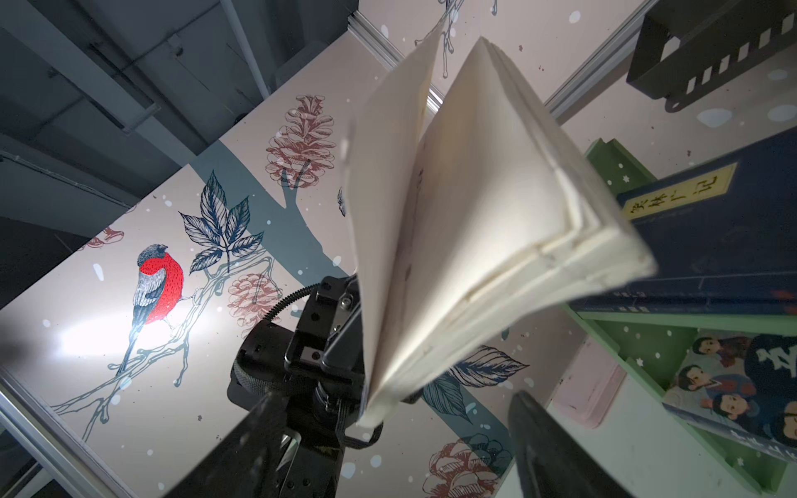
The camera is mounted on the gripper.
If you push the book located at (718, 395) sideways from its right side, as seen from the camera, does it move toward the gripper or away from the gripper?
toward the gripper
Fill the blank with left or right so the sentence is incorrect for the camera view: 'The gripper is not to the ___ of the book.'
left
